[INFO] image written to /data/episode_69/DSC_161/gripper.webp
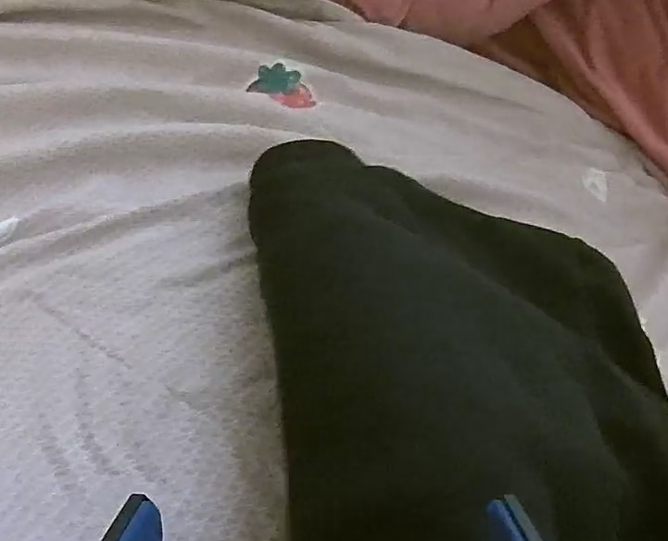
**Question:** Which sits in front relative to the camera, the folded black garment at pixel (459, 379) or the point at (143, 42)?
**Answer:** The folded black garment at pixel (459, 379)

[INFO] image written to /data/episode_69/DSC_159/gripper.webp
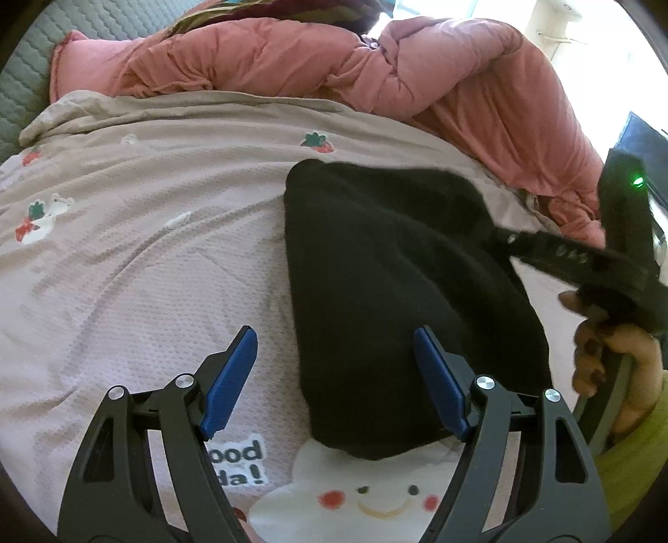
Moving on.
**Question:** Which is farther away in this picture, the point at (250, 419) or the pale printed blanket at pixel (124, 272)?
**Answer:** The pale printed blanket at pixel (124, 272)

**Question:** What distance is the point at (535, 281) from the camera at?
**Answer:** 30.9 centimetres

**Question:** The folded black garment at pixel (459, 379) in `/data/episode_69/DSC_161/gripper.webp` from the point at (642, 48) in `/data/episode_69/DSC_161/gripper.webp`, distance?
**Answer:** 51.4 centimetres

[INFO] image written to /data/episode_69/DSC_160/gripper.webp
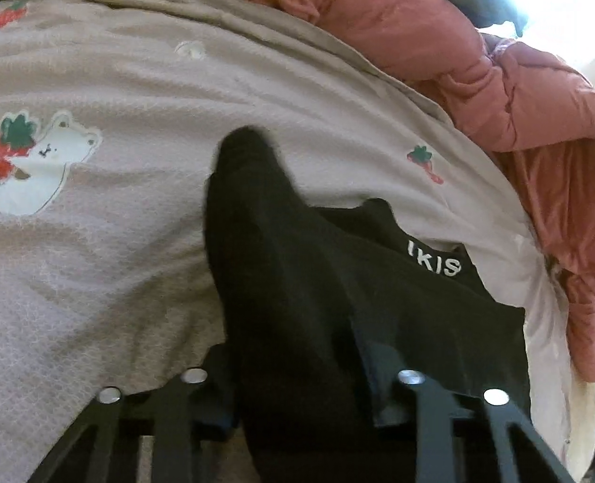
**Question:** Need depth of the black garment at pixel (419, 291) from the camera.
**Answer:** 21.5 centimetres

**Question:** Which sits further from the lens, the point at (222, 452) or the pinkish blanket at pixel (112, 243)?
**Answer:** The pinkish blanket at pixel (112, 243)

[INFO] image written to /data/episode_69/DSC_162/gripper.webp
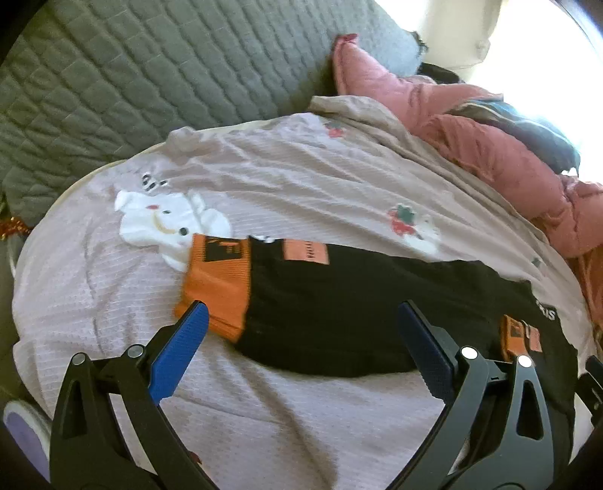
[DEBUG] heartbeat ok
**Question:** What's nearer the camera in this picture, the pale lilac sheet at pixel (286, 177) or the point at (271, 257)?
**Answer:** The point at (271, 257)

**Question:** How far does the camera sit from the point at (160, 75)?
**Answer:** 23.7 centimetres

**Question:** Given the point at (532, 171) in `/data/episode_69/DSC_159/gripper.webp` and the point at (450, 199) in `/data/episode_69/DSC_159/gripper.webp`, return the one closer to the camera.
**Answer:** The point at (450, 199) in `/data/episode_69/DSC_159/gripper.webp`

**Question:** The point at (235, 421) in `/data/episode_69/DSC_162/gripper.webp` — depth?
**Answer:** 10.0 centimetres

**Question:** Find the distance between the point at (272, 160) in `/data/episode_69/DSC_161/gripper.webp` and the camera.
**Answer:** 29.3 centimetres

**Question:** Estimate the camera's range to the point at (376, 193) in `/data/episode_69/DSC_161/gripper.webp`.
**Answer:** 26.6 centimetres

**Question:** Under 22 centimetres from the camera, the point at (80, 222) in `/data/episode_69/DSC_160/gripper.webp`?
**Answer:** Yes

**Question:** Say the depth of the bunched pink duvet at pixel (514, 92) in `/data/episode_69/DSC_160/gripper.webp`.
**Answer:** 35.5 centimetres

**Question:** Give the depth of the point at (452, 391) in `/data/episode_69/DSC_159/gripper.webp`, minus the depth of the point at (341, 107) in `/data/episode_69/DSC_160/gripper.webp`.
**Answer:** -23.0 centimetres

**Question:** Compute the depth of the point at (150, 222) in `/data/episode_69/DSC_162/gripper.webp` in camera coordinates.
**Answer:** 17.6 centimetres

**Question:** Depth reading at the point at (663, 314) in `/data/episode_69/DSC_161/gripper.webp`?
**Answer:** 37.4 centimetres

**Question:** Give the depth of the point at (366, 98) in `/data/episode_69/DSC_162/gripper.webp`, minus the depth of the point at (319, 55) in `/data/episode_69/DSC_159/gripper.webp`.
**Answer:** 13.0 centimetres

